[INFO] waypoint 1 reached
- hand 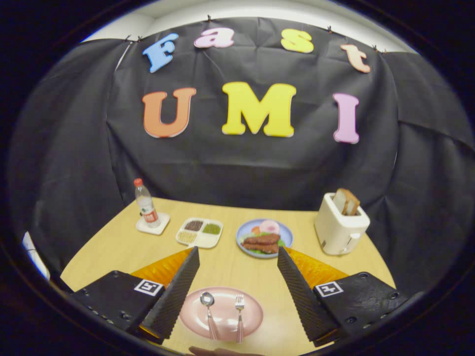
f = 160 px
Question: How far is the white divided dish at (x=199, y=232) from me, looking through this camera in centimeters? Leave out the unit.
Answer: 53.7

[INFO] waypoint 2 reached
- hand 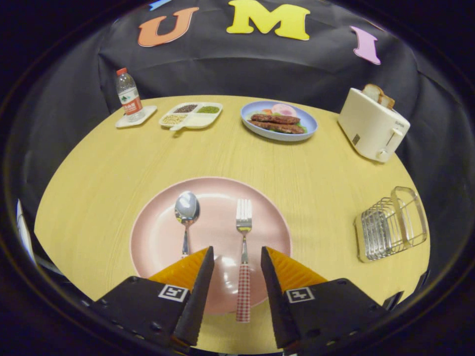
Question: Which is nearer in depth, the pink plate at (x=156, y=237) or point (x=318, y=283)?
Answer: point (x=318, y=283)

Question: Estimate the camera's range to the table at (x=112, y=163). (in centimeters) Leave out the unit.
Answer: 28.6

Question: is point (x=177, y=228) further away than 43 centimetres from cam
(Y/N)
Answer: N

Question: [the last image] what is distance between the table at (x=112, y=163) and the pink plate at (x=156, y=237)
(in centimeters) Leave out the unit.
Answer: 25.1

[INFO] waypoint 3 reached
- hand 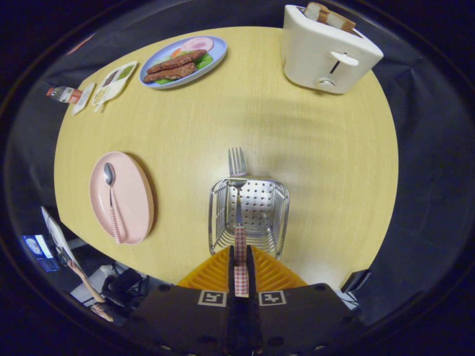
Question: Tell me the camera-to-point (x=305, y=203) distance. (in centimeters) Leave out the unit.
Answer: 24.1

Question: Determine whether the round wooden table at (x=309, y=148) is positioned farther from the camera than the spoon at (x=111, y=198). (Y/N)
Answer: N

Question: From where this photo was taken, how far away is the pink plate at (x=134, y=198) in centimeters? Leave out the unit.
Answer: 26.8

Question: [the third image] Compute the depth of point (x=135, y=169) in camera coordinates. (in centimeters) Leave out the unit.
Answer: 26.0

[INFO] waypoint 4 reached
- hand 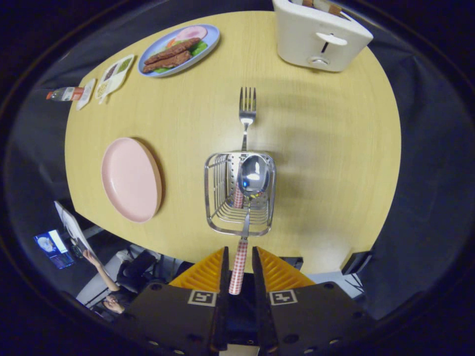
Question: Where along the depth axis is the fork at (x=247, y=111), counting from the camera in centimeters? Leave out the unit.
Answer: 19.5

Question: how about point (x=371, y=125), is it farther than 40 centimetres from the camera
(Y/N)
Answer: N

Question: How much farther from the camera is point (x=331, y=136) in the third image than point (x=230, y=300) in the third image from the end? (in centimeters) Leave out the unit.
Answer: 10.3

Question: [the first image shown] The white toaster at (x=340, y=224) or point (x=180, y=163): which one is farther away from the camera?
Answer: point (x=180, y=163)

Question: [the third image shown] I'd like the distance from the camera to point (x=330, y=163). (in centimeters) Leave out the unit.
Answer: 23.5

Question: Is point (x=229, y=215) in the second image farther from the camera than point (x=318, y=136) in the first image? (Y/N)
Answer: N

